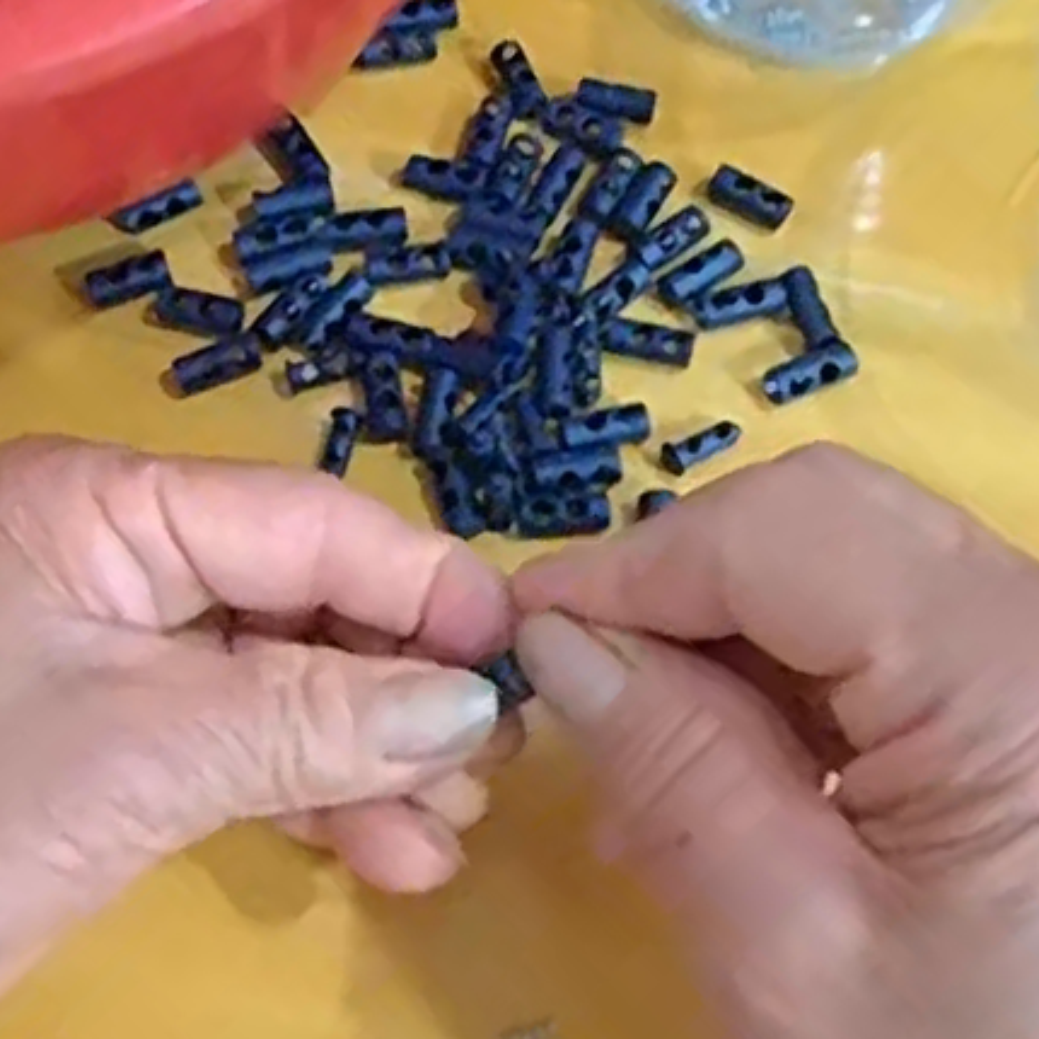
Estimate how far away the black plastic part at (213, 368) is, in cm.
29.4
